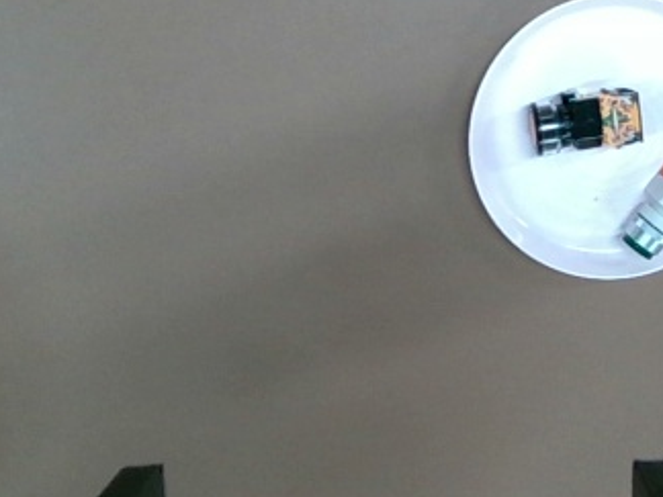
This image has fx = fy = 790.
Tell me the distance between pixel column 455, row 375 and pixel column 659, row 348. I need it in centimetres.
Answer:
14.5 cm
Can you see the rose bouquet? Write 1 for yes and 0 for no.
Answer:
0
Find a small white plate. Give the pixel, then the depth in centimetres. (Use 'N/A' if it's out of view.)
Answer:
column 512, row 176, 50.8 cm
